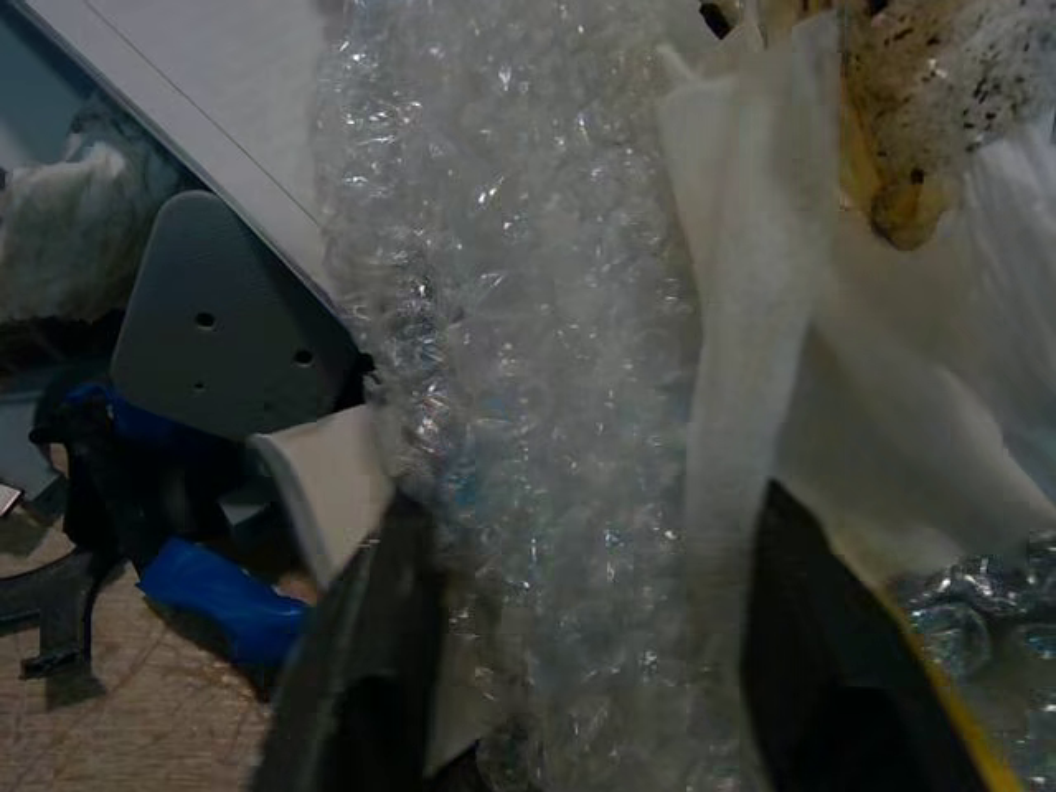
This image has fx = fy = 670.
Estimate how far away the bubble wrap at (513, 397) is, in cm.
9.9
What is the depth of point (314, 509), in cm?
9.8
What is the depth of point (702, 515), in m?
0.087
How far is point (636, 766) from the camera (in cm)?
8.7
